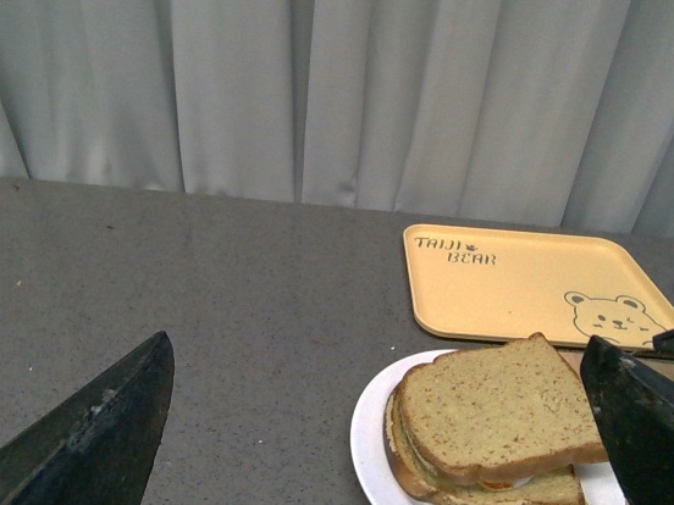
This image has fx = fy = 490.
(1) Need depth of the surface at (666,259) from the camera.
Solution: Around 70.0 centimetres.
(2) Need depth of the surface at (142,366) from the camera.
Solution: Around 8.3 centimetres.
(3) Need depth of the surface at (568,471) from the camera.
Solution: Around 34.6 centimetres.
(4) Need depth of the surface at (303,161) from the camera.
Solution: Around 73.4 centimetres.
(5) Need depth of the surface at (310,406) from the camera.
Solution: Around 42.8 centimetres.
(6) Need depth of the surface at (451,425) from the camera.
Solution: Around 34.4 centimetres.
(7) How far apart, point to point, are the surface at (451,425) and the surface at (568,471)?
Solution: Around 9.2 centimetres.
